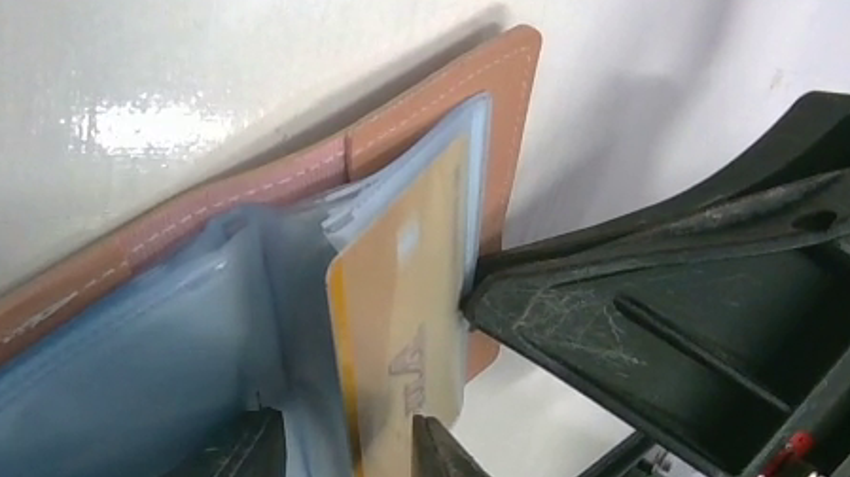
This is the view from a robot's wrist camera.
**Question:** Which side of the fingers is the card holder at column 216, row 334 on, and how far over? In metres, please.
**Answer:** That's 0.021 m to the left.

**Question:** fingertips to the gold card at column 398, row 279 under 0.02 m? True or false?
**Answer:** False

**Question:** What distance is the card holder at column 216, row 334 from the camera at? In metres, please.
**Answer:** That's 0.126 m.

